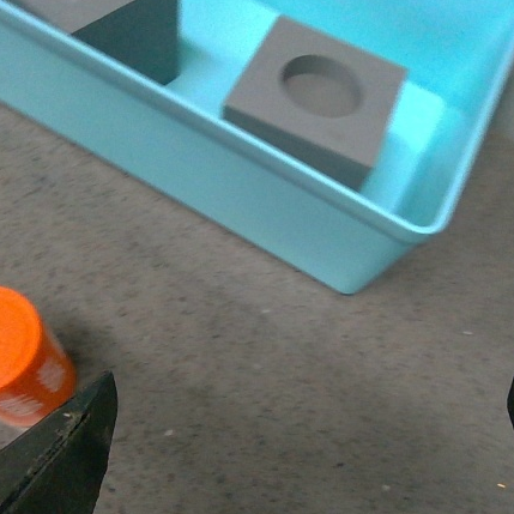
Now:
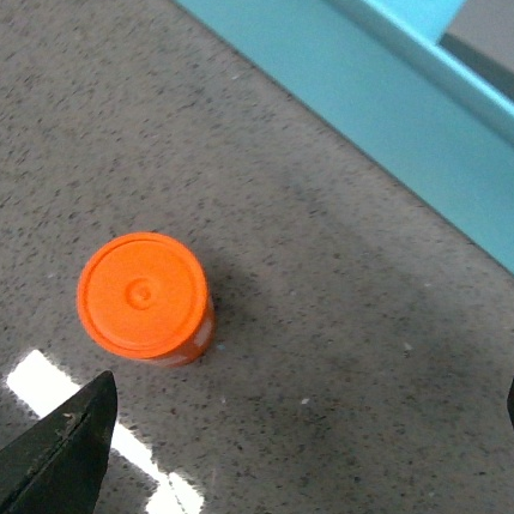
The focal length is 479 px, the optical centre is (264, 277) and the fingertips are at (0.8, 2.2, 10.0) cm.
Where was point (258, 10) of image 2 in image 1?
[79, 106]
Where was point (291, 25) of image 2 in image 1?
[108, 114]
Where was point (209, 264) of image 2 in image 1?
[64, 324]
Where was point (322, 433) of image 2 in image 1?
[190, 459]
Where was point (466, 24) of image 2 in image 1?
[240, 99]
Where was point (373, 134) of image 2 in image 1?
[198, 195]
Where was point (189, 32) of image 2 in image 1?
[30, 133]
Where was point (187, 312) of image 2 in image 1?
[22, 347]
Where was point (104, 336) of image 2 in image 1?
out of view
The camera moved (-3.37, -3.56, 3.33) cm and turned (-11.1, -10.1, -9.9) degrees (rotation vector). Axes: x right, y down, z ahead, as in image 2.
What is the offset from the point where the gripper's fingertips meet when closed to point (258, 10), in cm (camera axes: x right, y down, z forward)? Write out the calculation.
In image 1: (79, 106)
Lens distortion: small
Without the rotation = (79, 106) rotated by (11.1, 10.1, 9.9) degrees = (199, -21)
Parallax in x = 199 - 258 = -59 px
Pixels from centre = 199 - 264 = -65 px
Depth = (focal length · move right - pixels from centre · move ahead) / parallax = (479 · (-3.37) - (-65) · 3.33) / (-59) = (-1614.23 - (-216.45)) / (-59) = -1397.78 / (-59) = 23.7 cm
Right of the camera = (x - centre x) · depth / focal length = (258 - 264) · 23.7 / 479 = -0.3 cm
Down from the camera = (y - centre y) · depth / focal length = (10 - 277) · 23.7 / 479 = -13.2 cm
From the fingertips = (right, down, depth) - fingertips = (-0.3, -13.2, 23.7) - (0.8, 2.2, 10.0) = (-1.1, -15.4, 13.7) cm
Between the fingers? no
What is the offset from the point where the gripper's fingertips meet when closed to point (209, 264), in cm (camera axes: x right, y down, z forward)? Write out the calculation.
In image 1: (64, 324)
Lens distortion: small
Without the rotation = (64, 324) rotated by (11.1, 10.1, 9.9) degrees = (159, 205)
Parallax in y = 205 - 264 = -59 px
Pixels from centre = 205 - 277 = -72 px
Depth = (focal length · move down - pixels from centre · move ahead) / parallax = (479 · (-3.56) - (-72) · 3.33) / (-59) = (-1705.24 - (-239.76)) / (-59) = -1465.48 / (-59) = 24.8 cm
Right of the camera = (x - centre x) · depth / focal length = (209 - 264) · 24.8 / 479 = -2.8 cm
Down from the camera = (y - centre y) · depth / focal length = (264 - 277) · 24.8 / 479 = -0.7 cm
From the fingertips = (right, down, depth) - fingertips = (-2.8, -0.7, 24.8) - (0.8, 2.2, 10.0) = (-3.6, -2.9, 14.8) cm
Between the fingers? no
